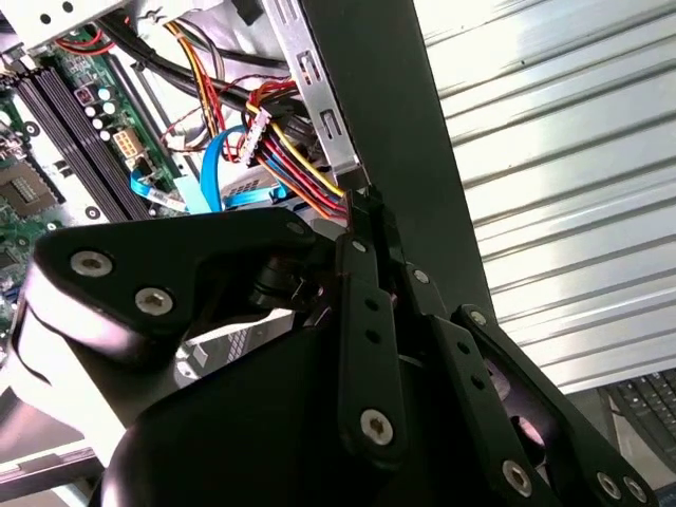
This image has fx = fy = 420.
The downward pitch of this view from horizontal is 60°.
